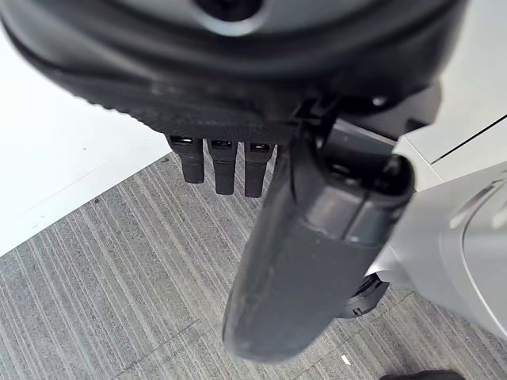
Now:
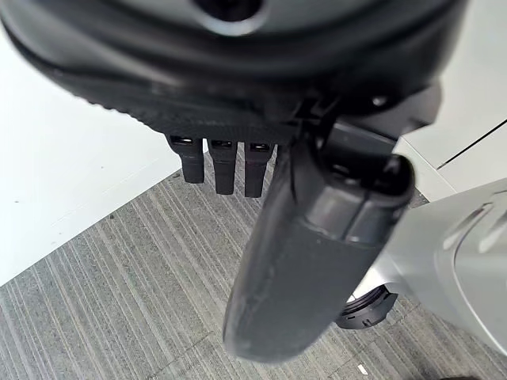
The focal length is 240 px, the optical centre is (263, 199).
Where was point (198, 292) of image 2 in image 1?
[185, 280]
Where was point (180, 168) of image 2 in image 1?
[169, 152]
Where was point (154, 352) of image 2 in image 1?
[139, 338]
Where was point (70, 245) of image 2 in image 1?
[53, 228]
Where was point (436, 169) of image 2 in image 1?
[430, 164]
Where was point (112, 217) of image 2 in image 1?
[97, 201]
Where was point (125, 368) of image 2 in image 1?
[110, 353]
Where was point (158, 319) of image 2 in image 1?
[143, 306]
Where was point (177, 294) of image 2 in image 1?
[164, 282]
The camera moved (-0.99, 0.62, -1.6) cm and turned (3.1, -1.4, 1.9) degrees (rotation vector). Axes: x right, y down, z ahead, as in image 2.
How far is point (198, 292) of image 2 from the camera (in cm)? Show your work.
Match in image 1: (185, 280)
Lens distortion: small
Without the rotation = (185, 280) rotated by (-3.1, 1.4, -1.9) degrees = (193, 297)
Disparity in x = 193 − 198 = -5 px, too small to triangulate
Depth ≈ 67.9 cm
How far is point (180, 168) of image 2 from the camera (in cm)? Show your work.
Match in image 1: (169, 152)
Lens distortion: small
Without the rotation = (169, 152) rotated by (-3.1, 1.4, -1.9) degrees = (175, 169)
Disparity in x = 175 − 180 = -5 px, too small to triangulate
Depth ≈ 77.9 cm
